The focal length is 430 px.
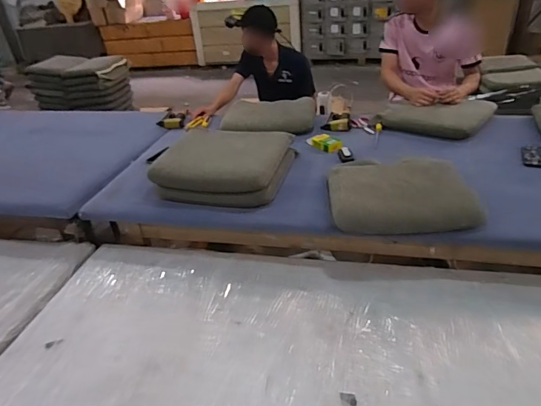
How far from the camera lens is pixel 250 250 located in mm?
2257

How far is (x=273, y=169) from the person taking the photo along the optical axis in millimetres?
1619

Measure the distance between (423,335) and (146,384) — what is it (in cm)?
71.0

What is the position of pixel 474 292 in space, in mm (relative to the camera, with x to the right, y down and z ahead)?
(581, 254, 1225)

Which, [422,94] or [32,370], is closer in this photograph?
[32,370]

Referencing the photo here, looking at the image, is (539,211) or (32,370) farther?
(539,211)

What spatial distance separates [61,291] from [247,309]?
0.621 m

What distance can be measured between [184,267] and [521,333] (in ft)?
3.259

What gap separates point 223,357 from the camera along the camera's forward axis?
1.122 metres

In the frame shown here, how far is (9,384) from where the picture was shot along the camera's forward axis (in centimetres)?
110.9

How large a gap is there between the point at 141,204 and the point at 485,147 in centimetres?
137.9

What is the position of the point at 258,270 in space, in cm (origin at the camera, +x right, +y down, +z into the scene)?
(-3.9, 21.4, 137.6)

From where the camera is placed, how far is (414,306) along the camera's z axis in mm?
1195

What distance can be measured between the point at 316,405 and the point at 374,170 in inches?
31.73

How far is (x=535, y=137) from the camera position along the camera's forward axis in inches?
67.85

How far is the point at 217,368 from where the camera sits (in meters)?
1.094

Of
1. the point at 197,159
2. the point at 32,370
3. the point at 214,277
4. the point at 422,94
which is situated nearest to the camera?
the point at 32,370

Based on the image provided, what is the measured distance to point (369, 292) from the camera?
1254 mm

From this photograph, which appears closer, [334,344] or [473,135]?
[334,344]

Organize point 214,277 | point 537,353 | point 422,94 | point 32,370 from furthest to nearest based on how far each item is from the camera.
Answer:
1. point 422,94
2. point 214,277
3. point 32,370
4. point 537,353

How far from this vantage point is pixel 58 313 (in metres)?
1.314

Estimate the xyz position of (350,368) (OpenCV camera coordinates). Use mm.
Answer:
(193, 397, 1033)

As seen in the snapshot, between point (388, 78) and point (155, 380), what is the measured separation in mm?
1865
